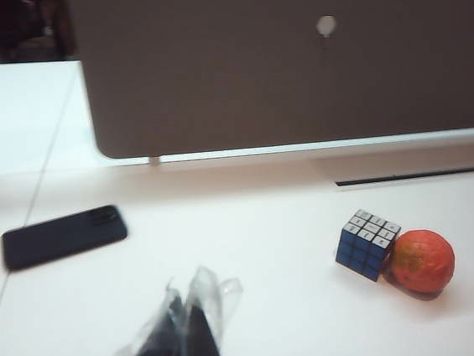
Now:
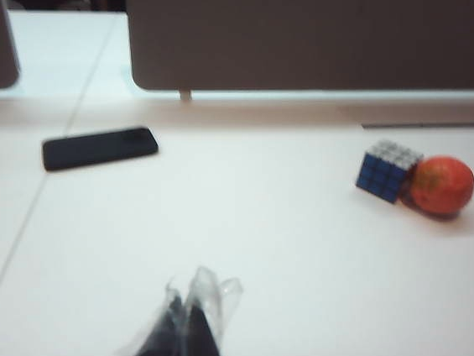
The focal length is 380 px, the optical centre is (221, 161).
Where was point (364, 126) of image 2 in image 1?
[338, 183]
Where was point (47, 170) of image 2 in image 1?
[8, 269]
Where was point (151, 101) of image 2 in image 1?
[118, 168]
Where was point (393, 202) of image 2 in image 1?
[375, 280]
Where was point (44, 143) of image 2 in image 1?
[3, 236]
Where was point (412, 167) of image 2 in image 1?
[391, 244]
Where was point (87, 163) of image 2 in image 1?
[51, 259]
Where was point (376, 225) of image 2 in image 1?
[360, 310]
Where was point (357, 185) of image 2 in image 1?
[337, 261]
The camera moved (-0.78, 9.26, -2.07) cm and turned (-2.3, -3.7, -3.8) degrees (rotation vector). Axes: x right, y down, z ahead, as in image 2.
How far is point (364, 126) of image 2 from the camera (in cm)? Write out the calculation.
Same point in image 1: (338, 183)
Lens distortion: small
Without the rotation = (338, 183) rotated by (2.3, 3.7, 3.8) degrees = (364, 177)
Parallax in y = 177 - 126 = 51 px
Pixels from centre = 177 - 161 = 16 px
Depth = (focal length * move down - pixels from centre * move ahead) / parallax = (380 * 9.26 - 16 * (-2.07)) / 51 = (3518.8 - (-33.12)) / 51 = 3551.92 / 51 = 69.6 cm
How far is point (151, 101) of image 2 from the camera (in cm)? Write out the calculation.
Same point in image 1: (118, 168)
Lens distortion: small
Without the rotation = (118, 168) rotated by (2.3, 3.7, 3.8) degrees = (144, 147)
Parallax in y = 147 - 101 = 46 px
Pixels from centre = 147 - 161 = -14 px
Depth = (focal length * move down - pixels from centre * move ahead) / parallax = (380 * 9.26 - (-14) * (-2.07)) / 46 = (3518.8 - 28.98) / 46 = 3489.82 / 46 = 75.9 cm
